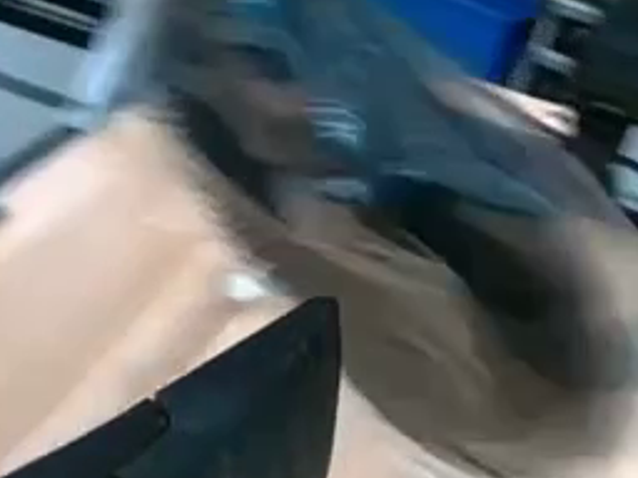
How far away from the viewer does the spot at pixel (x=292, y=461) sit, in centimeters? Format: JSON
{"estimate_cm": 8.6}
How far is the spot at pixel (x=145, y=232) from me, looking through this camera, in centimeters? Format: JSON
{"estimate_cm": 54.1}
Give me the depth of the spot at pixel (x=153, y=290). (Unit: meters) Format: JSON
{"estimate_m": 0.499}
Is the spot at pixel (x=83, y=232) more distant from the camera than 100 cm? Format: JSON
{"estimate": false}
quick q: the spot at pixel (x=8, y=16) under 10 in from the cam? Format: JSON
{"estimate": false}
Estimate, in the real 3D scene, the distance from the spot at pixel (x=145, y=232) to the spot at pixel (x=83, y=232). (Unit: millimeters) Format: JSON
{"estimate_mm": 37}
